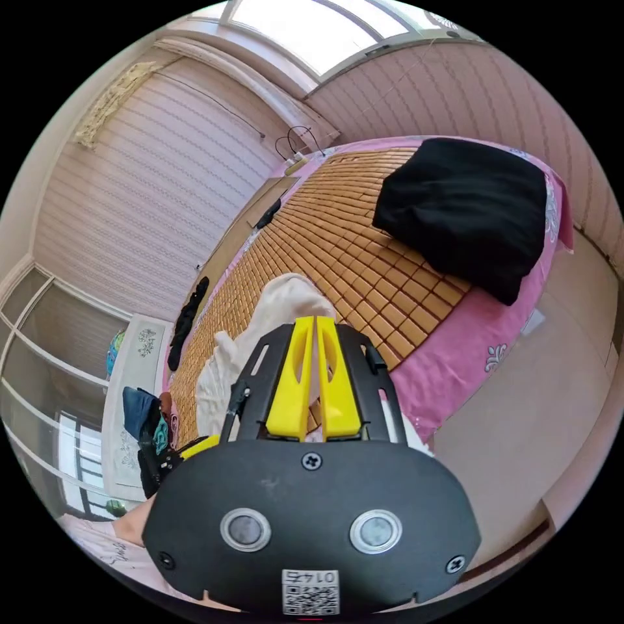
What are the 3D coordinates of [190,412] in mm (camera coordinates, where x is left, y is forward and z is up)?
(562, 658, -429)

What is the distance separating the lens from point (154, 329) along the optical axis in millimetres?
1522

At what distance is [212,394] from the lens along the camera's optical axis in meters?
0.55

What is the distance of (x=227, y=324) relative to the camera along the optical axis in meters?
0.65

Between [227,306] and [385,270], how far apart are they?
25.36 inches

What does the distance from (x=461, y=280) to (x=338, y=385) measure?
0.24 meters

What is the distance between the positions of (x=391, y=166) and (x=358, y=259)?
0.34 metres

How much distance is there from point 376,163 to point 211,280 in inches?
44.57

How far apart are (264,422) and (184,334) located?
4.377 feet

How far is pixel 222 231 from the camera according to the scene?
1558mm

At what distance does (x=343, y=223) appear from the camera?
16.20 inches

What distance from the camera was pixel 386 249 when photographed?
0.30 m

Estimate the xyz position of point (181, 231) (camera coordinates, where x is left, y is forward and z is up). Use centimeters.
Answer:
(126.1, 134.7, 82.8)

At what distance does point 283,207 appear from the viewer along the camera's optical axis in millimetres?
752

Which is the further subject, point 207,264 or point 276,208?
point 207,264

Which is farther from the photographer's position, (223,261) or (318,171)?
(223,261)

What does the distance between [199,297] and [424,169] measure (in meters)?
1.33

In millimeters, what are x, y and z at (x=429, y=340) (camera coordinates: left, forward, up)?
(-151, 210, -29)

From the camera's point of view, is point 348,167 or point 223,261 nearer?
point 348,167

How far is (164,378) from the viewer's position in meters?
1.26

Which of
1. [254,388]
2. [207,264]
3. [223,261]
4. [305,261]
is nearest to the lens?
[254,388]

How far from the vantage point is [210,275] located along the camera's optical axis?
1.17 meters

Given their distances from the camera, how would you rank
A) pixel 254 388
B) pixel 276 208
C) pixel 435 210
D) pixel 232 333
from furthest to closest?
pixel 276 208 → pixel 232 333 → pixel 435 210 → pixel 254 388
